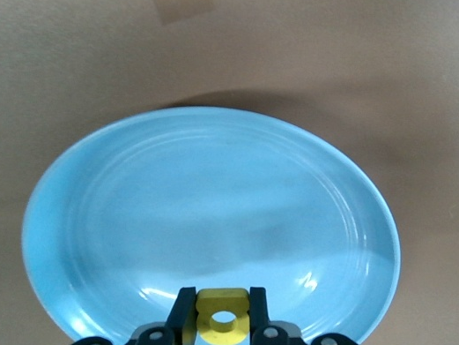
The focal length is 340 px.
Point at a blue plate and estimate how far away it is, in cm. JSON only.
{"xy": [177, 198], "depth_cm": 18.2}
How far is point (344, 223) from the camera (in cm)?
18.5
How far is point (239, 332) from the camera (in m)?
0.151
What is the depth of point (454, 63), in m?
0.151
